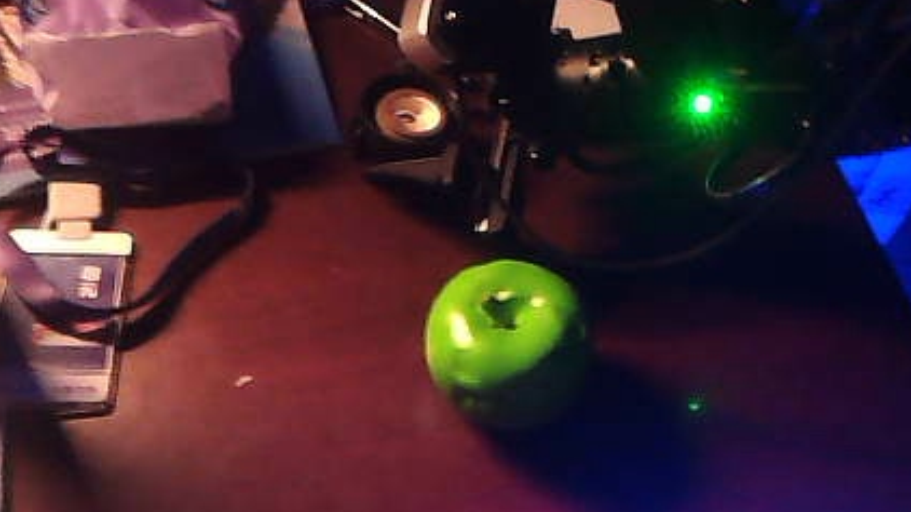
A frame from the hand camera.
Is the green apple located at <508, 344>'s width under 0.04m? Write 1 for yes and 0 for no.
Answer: 0
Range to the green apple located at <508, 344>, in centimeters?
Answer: 44.6
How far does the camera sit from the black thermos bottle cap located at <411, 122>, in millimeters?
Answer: 556
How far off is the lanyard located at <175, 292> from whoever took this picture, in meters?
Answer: 0.522
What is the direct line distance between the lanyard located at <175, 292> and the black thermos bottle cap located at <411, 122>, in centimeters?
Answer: 15.9
